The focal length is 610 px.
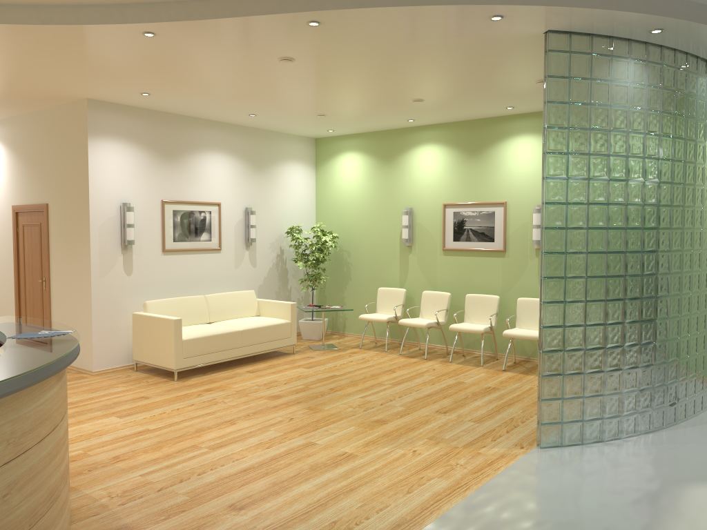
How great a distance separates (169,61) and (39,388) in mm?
3666

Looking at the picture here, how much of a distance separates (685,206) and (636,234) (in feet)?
2.44

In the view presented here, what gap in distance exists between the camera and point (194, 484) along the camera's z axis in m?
4.29

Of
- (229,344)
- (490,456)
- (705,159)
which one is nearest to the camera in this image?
(490,456)

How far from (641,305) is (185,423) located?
4.19 meters

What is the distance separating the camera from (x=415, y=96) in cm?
718

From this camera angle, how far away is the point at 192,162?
8532 millimetres

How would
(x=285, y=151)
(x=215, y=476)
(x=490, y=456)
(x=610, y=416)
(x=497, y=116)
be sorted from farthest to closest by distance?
1. (x=285, y=151)
2. (x=497, y=116)
3. (x=610, y=416)
4. (x=490, y=456)
5. (x=215, y=476)

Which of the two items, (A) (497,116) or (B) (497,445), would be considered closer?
(B) (497,445)

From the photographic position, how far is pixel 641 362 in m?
5.29

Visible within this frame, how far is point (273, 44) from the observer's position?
5.18m

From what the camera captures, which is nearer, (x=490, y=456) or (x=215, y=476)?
(x=215, y=476)

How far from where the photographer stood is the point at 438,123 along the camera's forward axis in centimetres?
900

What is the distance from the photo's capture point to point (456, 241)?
894cm

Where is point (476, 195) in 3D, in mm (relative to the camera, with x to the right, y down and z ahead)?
(1753, -987, 8709)

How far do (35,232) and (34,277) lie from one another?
0.61 meters

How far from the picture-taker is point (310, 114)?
27.3 feet

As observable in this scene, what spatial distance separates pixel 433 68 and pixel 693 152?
8.23ft

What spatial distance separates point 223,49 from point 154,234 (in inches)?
137

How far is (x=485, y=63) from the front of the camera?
5.77 m

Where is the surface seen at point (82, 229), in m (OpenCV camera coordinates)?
(-3.32, -0.44, 7.51)

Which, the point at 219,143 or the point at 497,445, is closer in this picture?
the point at 497,445

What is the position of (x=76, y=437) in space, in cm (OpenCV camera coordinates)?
(-238, 148, 527)
